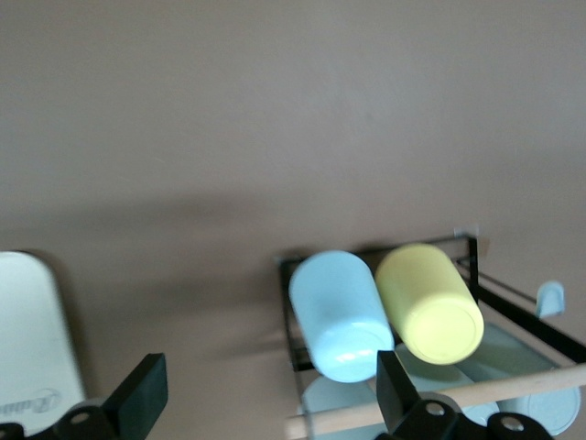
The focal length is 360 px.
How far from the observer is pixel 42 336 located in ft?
1.22

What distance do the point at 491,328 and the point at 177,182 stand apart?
13.48 inches

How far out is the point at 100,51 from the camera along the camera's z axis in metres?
0.33

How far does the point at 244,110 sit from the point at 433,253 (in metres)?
0.23

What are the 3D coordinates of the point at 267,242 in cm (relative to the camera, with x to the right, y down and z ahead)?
(-3.0, 2.0, 38.7)

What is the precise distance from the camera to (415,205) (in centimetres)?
40.0

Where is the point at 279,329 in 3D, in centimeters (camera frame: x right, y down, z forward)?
(-1.9, 12.1, 40.8)

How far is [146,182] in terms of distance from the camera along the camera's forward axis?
35.8 cm

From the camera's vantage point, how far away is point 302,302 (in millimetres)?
284

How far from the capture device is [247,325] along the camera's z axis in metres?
0.40

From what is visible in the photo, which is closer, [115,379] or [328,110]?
[328,110]

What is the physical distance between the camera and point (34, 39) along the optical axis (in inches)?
12.65

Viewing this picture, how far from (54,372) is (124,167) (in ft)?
0.78

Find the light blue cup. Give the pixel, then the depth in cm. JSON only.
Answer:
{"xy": [339, 316], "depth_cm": 24.9}

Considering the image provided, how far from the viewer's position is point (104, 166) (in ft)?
1.15

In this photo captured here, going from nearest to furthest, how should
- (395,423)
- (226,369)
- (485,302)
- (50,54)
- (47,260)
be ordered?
(395,423) < (50,54) < (47,260) < (485,302) < (226,369)

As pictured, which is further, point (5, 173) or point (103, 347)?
point (103, 347)

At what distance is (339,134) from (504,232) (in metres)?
0.23
